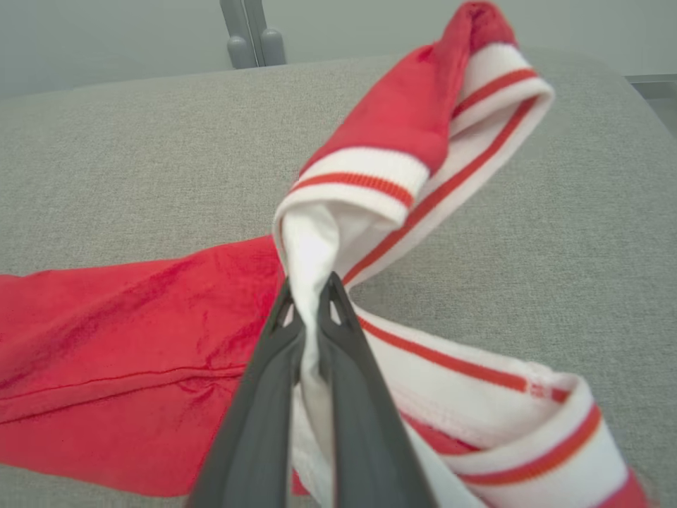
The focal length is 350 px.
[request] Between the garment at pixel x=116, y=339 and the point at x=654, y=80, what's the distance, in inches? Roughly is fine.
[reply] 41 inches
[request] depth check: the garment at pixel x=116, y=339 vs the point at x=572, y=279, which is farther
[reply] the point at x=572, y=279
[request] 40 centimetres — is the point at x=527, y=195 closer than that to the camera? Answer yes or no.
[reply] yes
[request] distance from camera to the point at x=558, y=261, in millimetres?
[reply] 247 millimetres
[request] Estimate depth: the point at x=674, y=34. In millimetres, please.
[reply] 651 millimetres
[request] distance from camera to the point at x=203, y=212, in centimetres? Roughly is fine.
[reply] 26 centimetres
